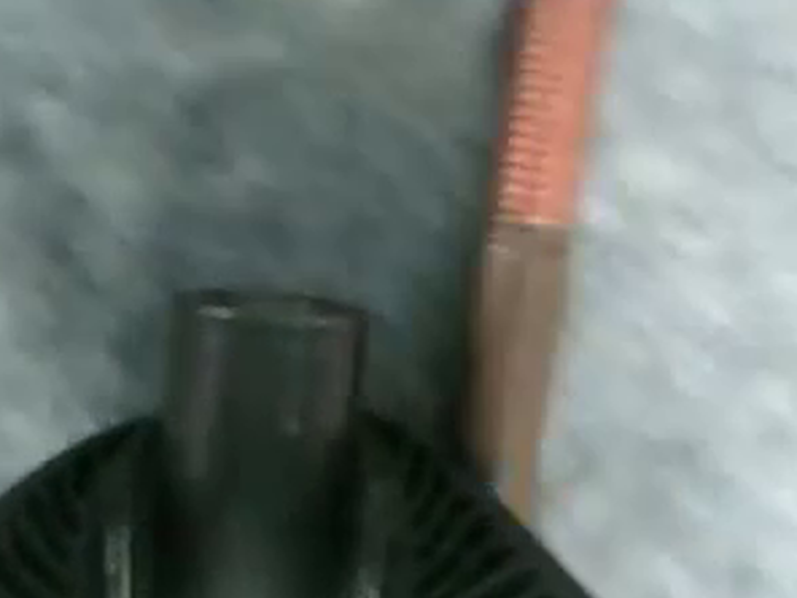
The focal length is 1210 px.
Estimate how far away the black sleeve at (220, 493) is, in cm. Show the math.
Actual size ≈ 2.2 cm
Opposite edges: (121, 498), (363, 487)
Size in the image = sqrt((363 - 121)^2 + (498 - 487)^2) = 242 px
Depth = focal length * actual size / size in the image = 1210 * 2.2 / 242 = 11.0 cm
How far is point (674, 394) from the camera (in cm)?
12.8
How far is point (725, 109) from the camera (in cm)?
12.6
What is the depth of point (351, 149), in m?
0.12
